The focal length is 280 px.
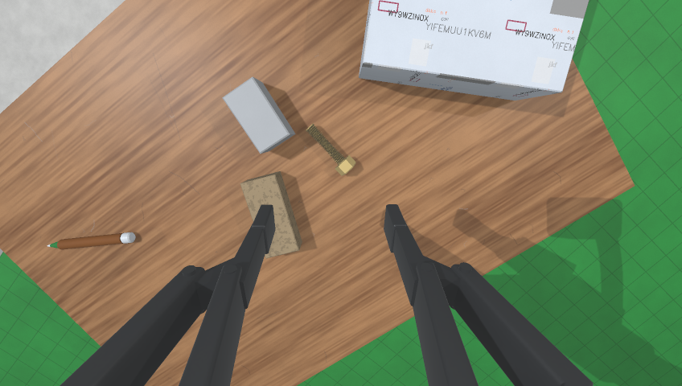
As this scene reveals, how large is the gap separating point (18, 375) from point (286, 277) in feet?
1.089

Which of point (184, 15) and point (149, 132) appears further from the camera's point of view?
point (149, 132)

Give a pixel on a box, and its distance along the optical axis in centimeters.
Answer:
[282, 211], 25.0 centimeters

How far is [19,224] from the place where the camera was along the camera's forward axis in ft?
0.911

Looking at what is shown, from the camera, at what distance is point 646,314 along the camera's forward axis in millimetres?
295

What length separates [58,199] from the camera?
0.892 ft

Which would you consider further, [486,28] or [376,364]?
[376,364]

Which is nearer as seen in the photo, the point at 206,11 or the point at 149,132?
the point at 206,11

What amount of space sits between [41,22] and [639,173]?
67.17 inches

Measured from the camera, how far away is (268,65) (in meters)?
0.244

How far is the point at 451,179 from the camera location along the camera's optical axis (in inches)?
10.42

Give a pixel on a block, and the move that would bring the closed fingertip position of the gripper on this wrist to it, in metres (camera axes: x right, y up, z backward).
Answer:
(259,115), offset (-0.059, 0.075, -0.067)

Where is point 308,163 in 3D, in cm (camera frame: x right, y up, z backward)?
(-3.0, 2.7, -26.2)

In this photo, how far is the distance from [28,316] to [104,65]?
28.0cm

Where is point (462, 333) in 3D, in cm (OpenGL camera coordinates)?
(12.9, -15.0, -30.2)

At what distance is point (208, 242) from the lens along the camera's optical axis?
0.919ft

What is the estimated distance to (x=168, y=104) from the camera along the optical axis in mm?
252

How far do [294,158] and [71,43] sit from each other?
53.57 inches

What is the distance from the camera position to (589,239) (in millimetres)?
278

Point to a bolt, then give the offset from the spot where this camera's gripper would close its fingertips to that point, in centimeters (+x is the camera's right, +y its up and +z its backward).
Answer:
(332, 151), offset (-0.1, 5.0, -9.1)

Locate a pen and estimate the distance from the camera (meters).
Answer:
[94, 240], 0.270 meters
